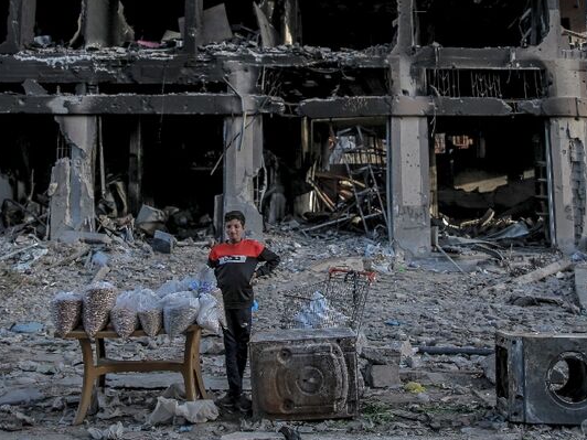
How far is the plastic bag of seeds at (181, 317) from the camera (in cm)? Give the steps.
Edges: (180, 291), (180, 335)
True size ~ 31.9 cm
Size in pixels = 335 - 291 = 44 px
Focal length ~ 630 px
Depth = focal length * true size / size in pixels = 630 * 31.9 / 44 = 456.8 cm
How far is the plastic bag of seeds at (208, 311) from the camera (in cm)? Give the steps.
Edges: (208, 293), (209, 333)
True size ~ 29.8 cm
Size in pixels = sqrt((209 - 208)**2 + (333 - 293)**2) = 40 px
Depth = focal length * true size / size in pixels = 630 * 29.8 / 40 = 469.4 cm
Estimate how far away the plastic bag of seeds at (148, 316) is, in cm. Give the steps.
Edges: (149, 288), (151, 337)
True size ~ 35.9 cm
Size in pixels = sqrt((151 - 149)**2 + (337 - 288)**2) = 49 px
Depth = focal length * true size / size in pixels = 630 * 35.9 / 49 = 461.6 cm
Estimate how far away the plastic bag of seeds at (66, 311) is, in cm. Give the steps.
Edges: (64, 292), (64, 336)
True size ~ 32.4 cm
Size in pixels = 336 - 292 = 44 px
Depth = focal length * true size / size in pixels = 630 * 32.4 / 44 = 463.9 cm
